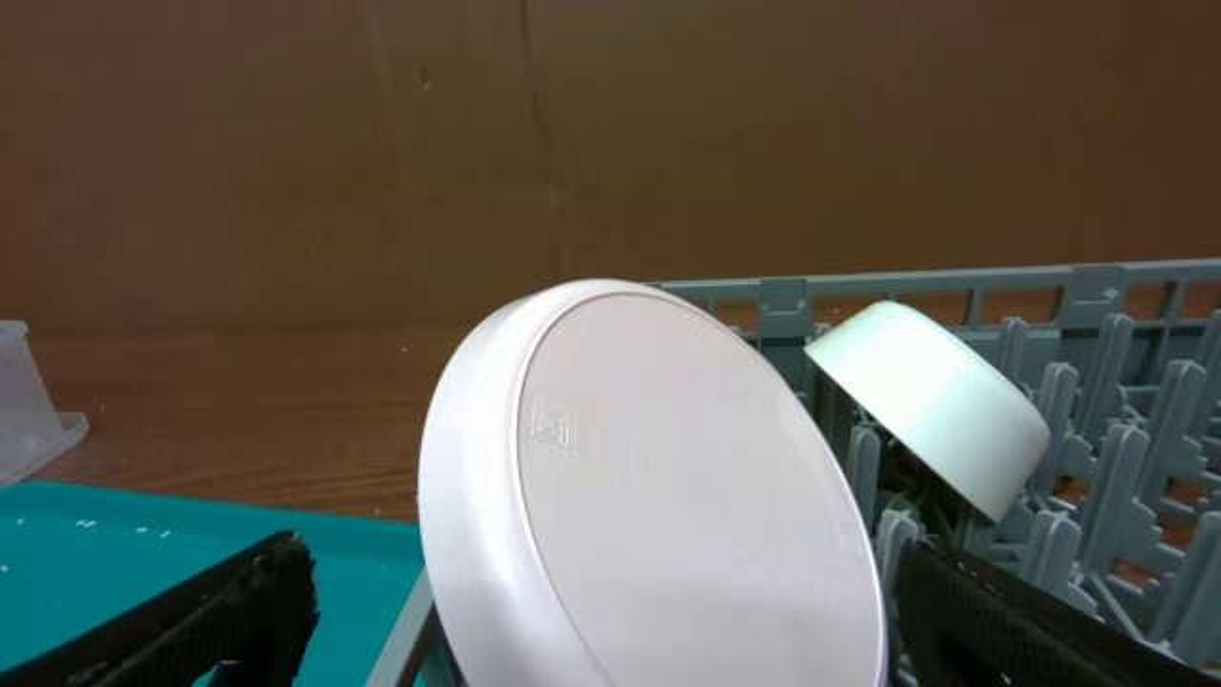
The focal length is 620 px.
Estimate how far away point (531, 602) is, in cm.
12.4
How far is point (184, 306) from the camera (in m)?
0.714
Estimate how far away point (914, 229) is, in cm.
57.2
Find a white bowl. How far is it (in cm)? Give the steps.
Pixel: (968, 422)
Edges: (899, 437), (974, 353)
Size in pixels = √((974 − 899)² + (437 − 353)²) = 113 px
Actual size ≈ 4.9 cm
Distance = focal length × actual size / size in pixels = 620 × 4.9 / 113 = 26.9 cm
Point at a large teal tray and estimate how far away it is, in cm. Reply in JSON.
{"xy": [90, 556], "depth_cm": 37.8}
